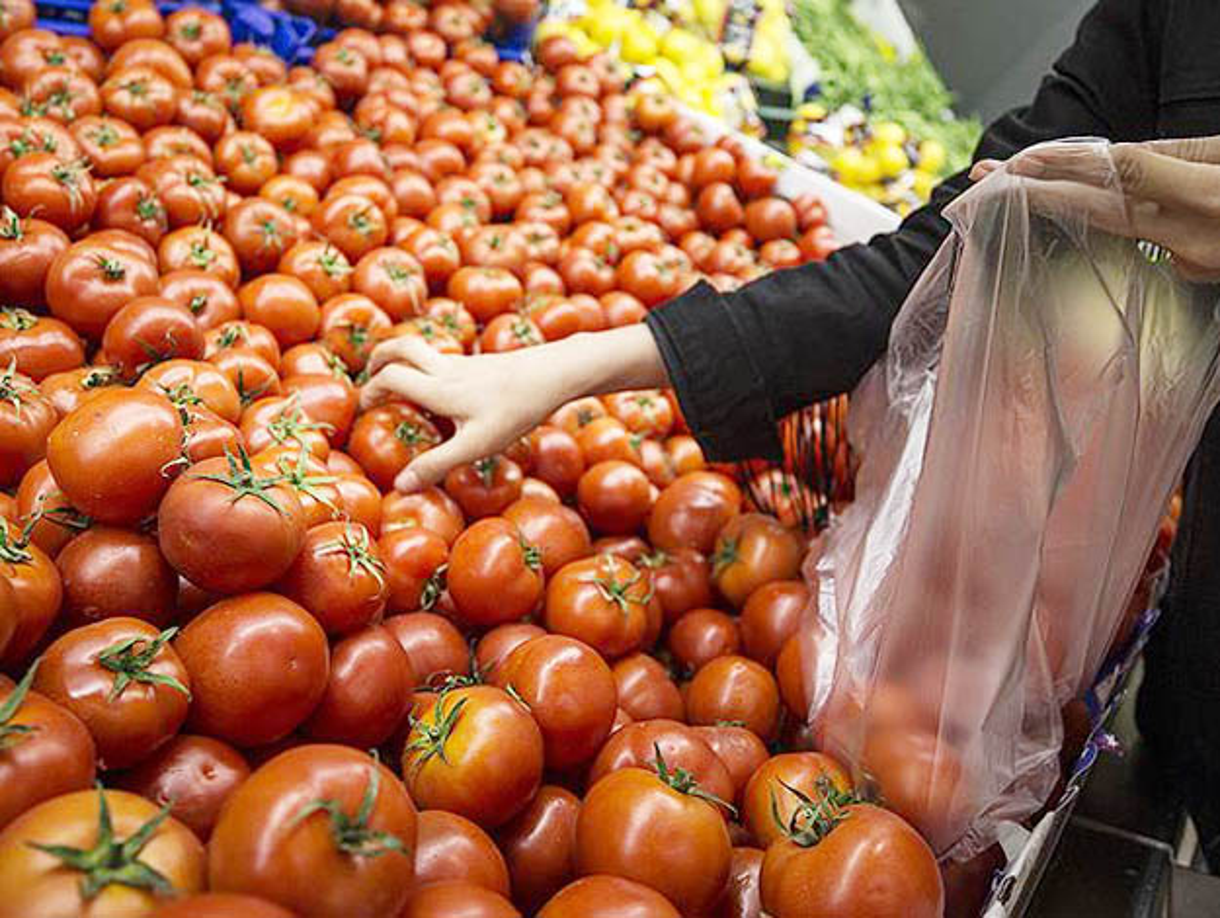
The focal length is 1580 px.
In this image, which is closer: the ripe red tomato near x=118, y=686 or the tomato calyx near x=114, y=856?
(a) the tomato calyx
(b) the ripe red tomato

(a)

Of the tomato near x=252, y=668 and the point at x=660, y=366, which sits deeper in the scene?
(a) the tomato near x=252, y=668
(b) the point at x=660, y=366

(b)

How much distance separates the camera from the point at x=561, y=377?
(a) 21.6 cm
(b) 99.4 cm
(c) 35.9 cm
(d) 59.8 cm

(b)

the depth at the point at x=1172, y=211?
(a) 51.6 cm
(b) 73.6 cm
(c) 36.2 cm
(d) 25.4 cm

(b)

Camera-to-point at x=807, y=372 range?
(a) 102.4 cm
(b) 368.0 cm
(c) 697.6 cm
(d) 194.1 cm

(a)

